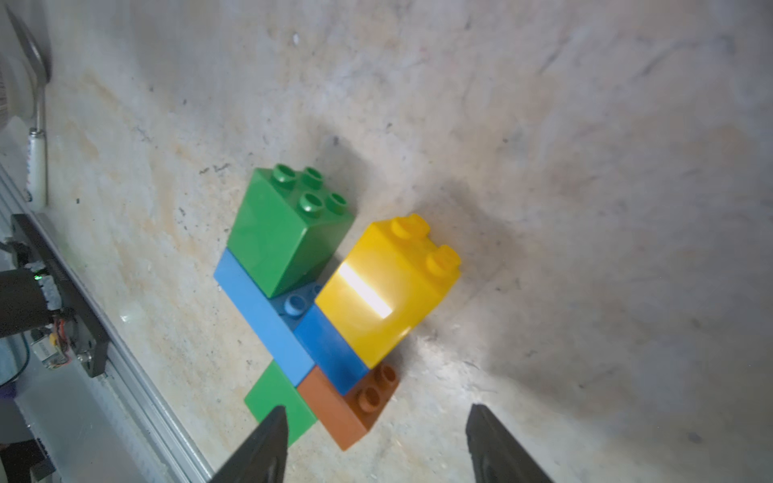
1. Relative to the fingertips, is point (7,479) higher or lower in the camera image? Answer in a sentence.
In the camera image, point (7,479) appears lower than the fingertips.
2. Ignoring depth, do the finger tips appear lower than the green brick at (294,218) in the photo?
Yes.
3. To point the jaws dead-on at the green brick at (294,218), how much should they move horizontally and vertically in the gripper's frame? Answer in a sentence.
Shift it 3.3 cm left and 5.5 cm up.
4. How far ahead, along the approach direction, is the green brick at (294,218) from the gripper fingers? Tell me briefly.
3.0 cm along the approach axis.
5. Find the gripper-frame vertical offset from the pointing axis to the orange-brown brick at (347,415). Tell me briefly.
Roughly 0.8 cm down.
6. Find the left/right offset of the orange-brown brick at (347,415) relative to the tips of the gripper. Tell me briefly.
Close to 1.4 cm left.
